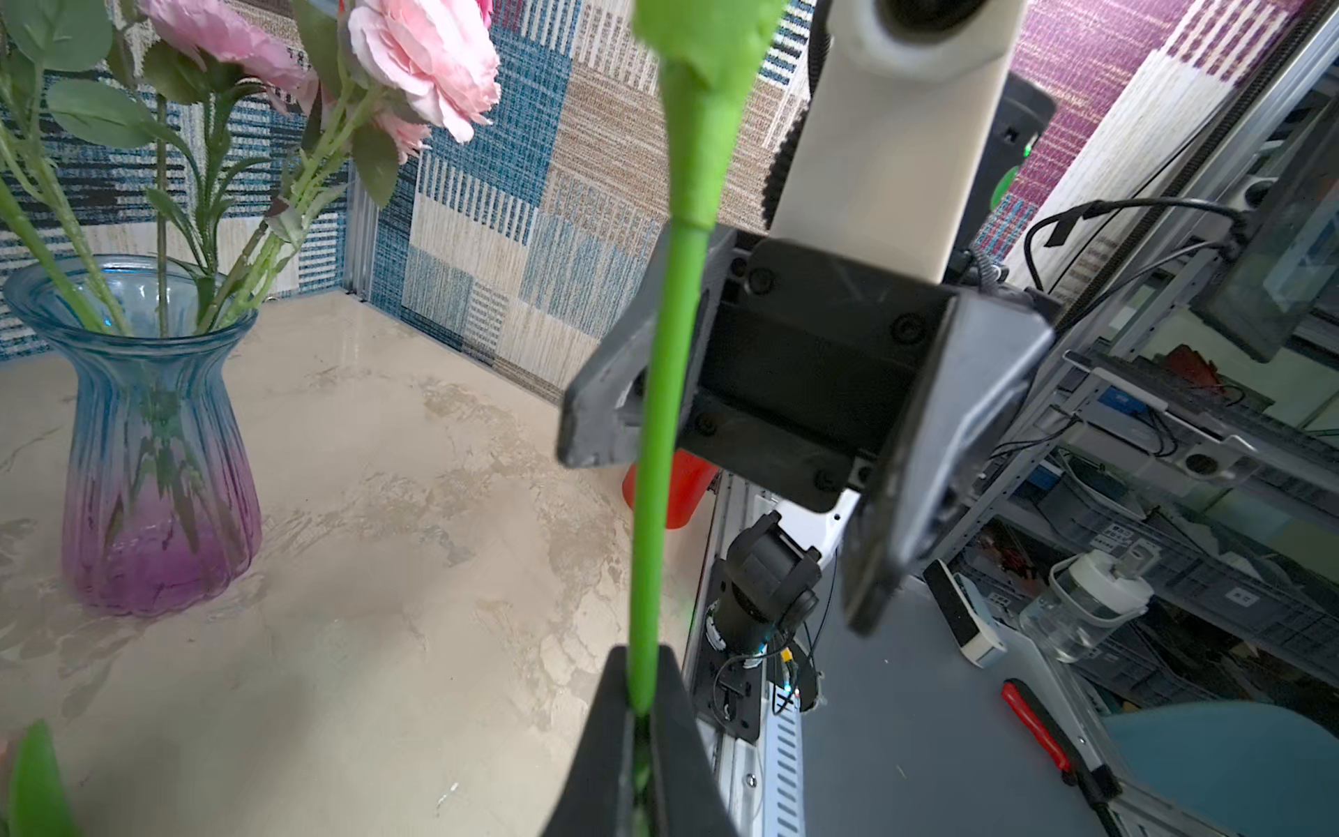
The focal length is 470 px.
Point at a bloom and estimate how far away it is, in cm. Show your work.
Pixel: (425, 50)
Edge pixels: (367, 71), (496, 71)
Size in the image = 496 - 367 = 129 px
Physical size ≈ 6.1 cm
Distance from the camera = focal length × physical size / size in the image = 470 × 6.1 / 129 = 22.2 cm
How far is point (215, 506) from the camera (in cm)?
33.6
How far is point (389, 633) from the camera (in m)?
0.39
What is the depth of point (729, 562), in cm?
47.0
